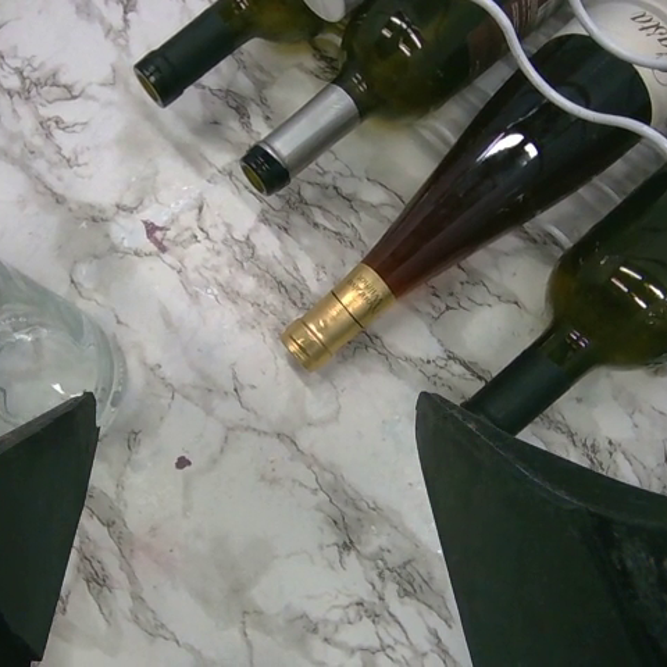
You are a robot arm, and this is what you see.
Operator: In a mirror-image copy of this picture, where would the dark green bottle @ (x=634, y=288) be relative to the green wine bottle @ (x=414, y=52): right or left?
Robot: Left.
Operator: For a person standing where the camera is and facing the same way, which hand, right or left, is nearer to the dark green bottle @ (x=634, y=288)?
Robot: Right.
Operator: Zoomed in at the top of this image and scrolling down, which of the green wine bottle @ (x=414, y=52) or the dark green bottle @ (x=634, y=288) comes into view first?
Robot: The green wine bottle.
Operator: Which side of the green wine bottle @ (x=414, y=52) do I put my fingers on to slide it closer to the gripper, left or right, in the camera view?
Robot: Right.
